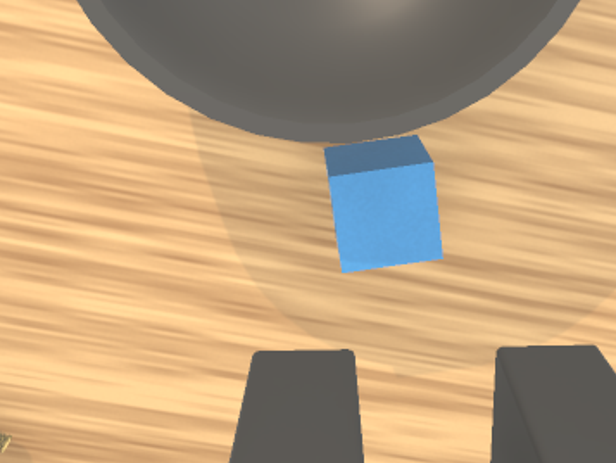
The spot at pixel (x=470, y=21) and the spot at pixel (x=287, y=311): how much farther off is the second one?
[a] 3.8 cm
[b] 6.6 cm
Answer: a
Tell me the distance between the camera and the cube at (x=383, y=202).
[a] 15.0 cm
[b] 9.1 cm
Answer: a
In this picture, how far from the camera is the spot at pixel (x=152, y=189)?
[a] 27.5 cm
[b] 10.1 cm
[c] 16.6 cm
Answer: c
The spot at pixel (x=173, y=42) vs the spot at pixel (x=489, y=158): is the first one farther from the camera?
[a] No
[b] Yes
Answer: a
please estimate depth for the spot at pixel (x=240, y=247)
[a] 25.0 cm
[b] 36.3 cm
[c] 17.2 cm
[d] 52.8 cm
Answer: c
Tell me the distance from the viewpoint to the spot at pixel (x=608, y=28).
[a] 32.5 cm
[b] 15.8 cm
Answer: b
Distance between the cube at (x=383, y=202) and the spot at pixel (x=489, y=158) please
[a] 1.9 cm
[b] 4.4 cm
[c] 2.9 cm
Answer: c
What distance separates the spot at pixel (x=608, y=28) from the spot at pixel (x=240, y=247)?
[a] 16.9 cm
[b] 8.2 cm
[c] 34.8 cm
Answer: b
